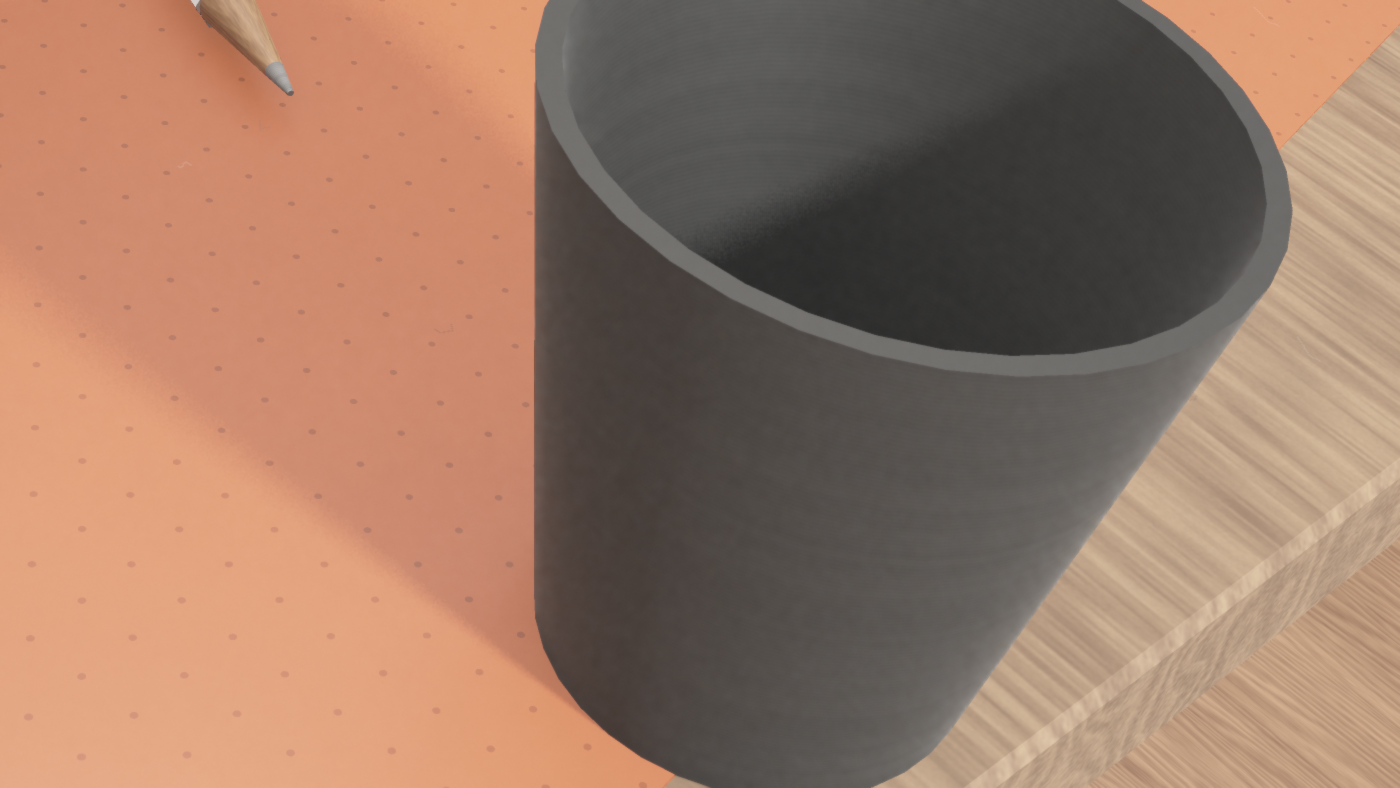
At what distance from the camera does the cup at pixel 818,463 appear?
Seen from the camera, the cup at pixel 818,463 lies at a depth of 25.3 cm.
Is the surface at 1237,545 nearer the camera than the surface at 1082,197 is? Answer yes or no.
No.
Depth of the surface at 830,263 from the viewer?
Measured from the camera, the surface at 830,263 is 32.8 cm away.
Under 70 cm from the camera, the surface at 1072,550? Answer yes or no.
Yes.
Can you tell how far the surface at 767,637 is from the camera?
Measured from the camera, the surface at 767,637 is 27.8 cm away.
